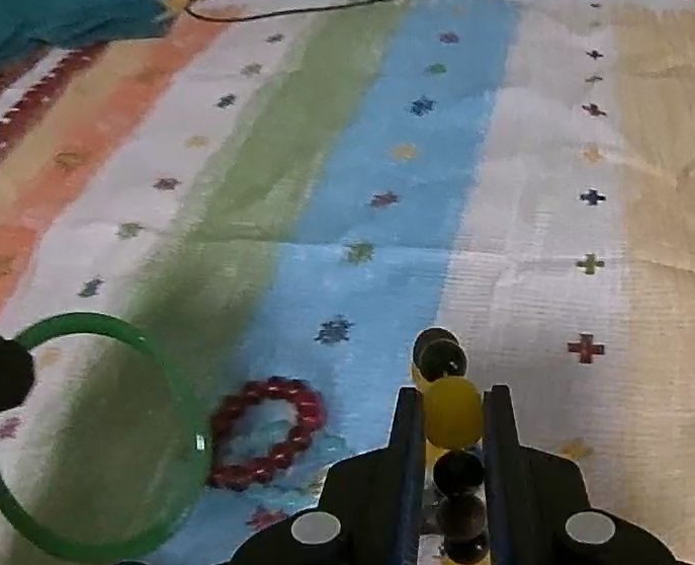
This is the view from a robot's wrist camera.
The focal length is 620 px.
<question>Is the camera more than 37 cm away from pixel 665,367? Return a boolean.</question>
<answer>False</answer>
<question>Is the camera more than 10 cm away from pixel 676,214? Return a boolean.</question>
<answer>True</answer>
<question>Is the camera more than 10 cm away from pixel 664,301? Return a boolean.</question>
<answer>True</answer>
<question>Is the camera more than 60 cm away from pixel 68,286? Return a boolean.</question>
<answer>False</answer>
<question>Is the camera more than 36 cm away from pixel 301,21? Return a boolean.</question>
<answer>True</answer>
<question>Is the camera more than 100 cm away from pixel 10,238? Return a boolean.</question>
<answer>False</answer>
